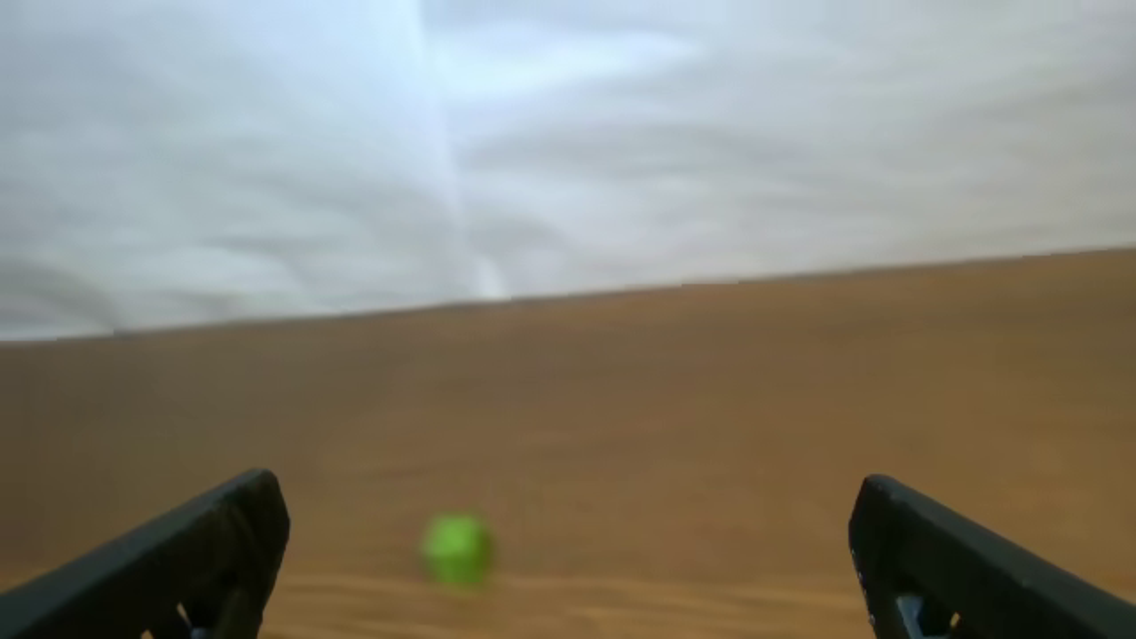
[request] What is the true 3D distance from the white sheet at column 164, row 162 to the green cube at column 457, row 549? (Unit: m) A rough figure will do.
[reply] about 0.56 metres
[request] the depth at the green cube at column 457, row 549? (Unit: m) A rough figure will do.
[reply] about 0.32 metres
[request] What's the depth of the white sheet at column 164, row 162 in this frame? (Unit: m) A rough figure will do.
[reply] about 0.61 metres
